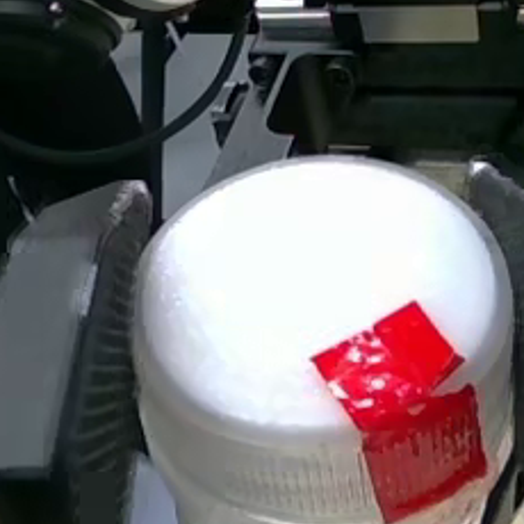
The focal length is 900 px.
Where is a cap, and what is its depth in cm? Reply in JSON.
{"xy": [324, 313], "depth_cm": 8.1}
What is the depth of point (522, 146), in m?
0.147
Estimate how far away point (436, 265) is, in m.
0.084
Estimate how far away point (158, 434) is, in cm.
8.2
